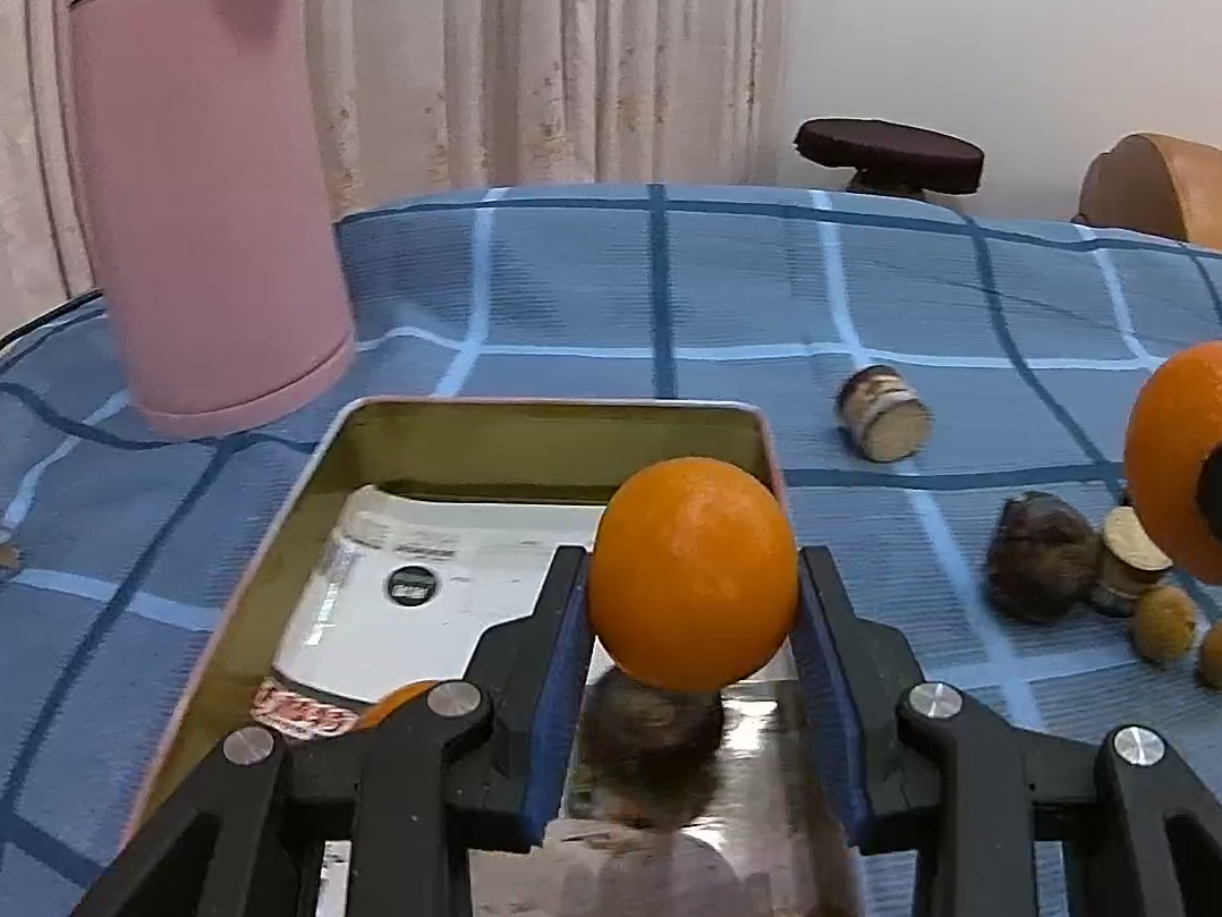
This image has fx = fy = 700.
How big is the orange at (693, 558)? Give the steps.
Actual size ≈ 3.8 cm
Edges: (693, 458), (693, 690)
Size in the image = 690 - 458 = 232 px
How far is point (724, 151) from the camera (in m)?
2.205
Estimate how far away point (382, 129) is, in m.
1.063
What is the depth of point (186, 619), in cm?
18.6
